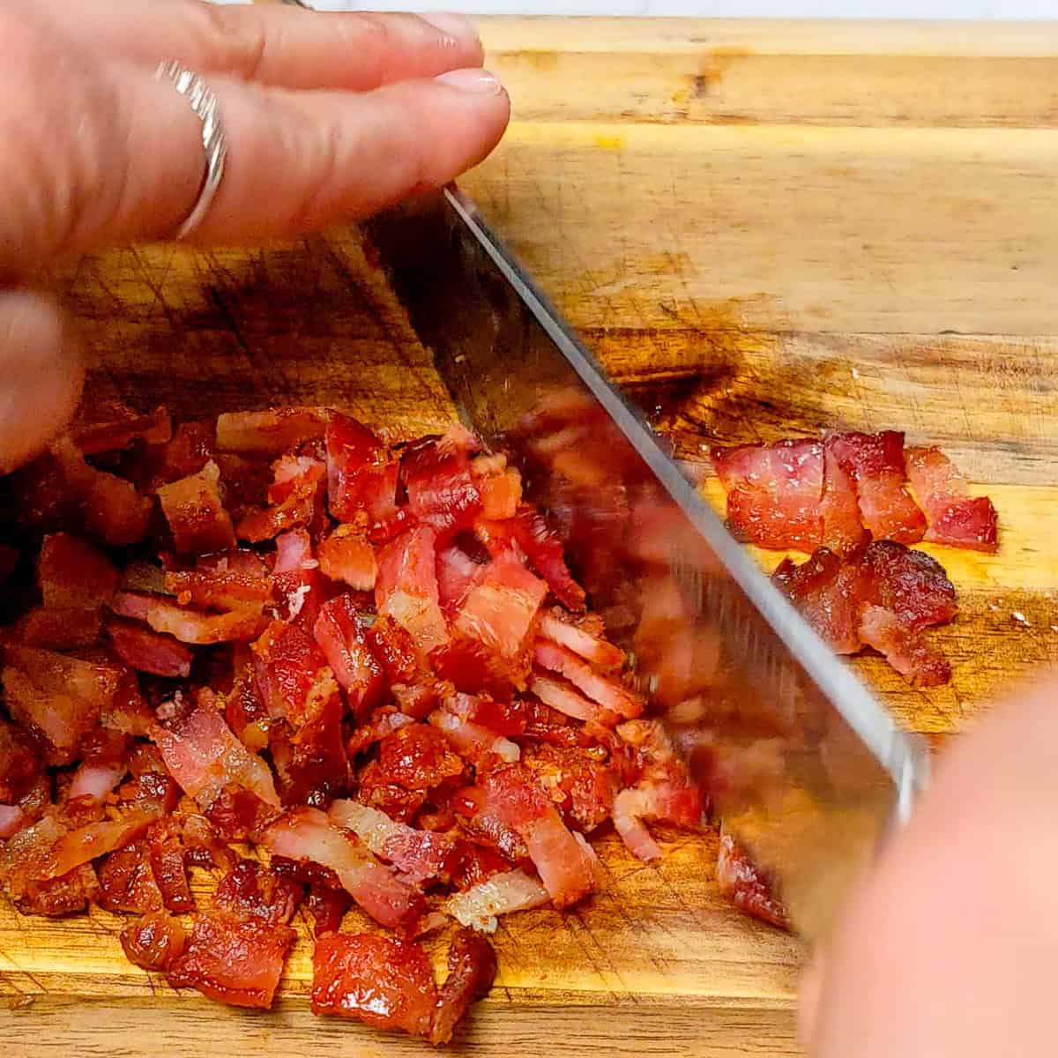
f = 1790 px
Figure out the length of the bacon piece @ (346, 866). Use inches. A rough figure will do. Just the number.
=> 1
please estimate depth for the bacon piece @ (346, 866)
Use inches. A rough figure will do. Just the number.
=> 11
